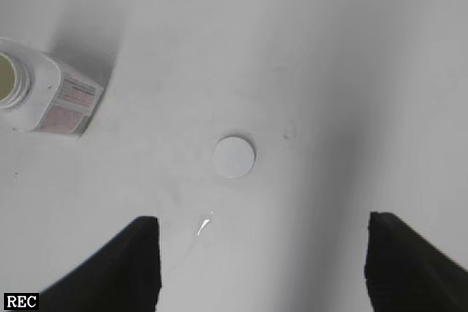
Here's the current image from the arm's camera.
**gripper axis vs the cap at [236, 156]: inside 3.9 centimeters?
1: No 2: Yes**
1

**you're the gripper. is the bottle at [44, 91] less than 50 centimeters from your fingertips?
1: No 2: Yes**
2

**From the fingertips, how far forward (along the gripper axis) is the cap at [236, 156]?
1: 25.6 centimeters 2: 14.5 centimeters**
1

